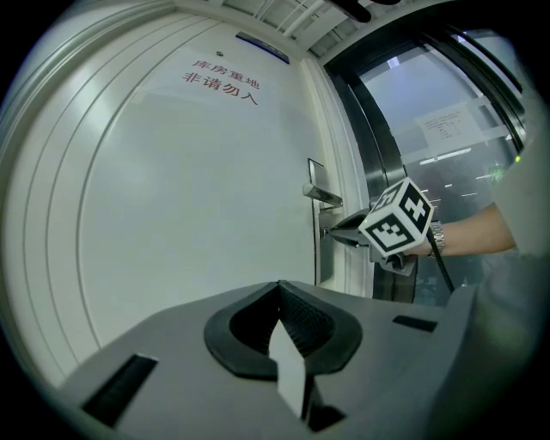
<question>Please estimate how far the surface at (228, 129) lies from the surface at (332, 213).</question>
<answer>Somewhere around 319 mm.</answer>
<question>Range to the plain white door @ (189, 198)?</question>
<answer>164 mm from the camera.</answer>
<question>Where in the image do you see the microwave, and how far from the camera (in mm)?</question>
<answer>I'd need a view that shows the microwave, and this one doesn't.</answer>
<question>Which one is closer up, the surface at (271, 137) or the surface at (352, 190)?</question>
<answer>The surface at (271, 137) is in front.</answer>
